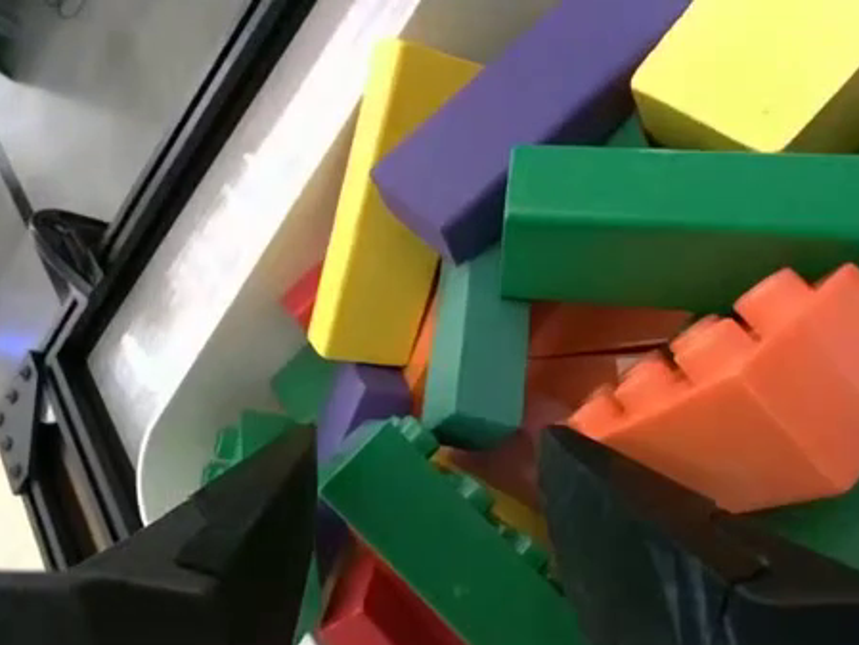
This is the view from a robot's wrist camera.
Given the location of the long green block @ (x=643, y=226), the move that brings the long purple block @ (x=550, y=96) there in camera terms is 0.7 cm right, 3.0 cm down and 2.3 cm back.
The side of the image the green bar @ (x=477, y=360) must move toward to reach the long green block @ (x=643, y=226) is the right.
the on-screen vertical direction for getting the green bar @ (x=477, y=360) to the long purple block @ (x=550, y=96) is up
